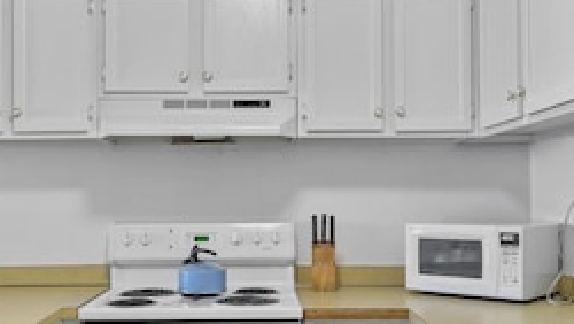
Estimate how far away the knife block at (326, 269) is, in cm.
305.7
